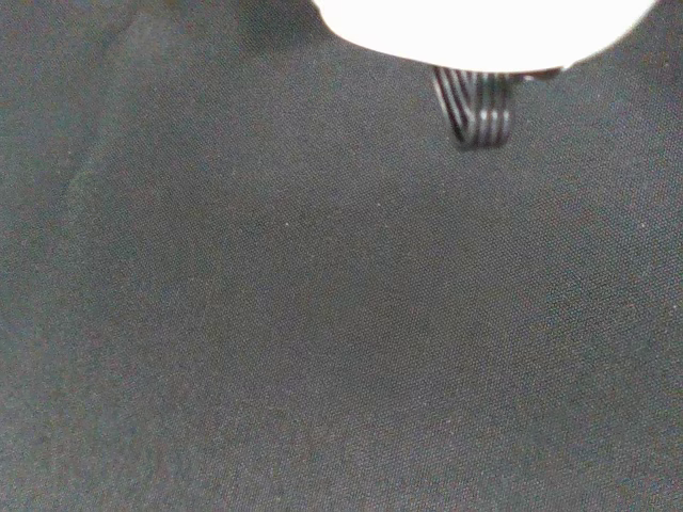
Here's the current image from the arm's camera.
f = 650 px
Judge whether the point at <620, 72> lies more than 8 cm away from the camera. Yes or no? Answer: Yes
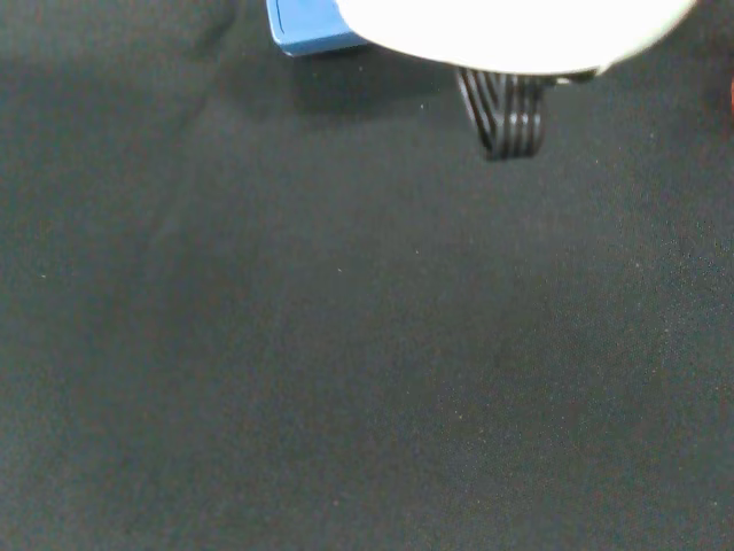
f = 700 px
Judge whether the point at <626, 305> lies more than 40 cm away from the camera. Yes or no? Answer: No
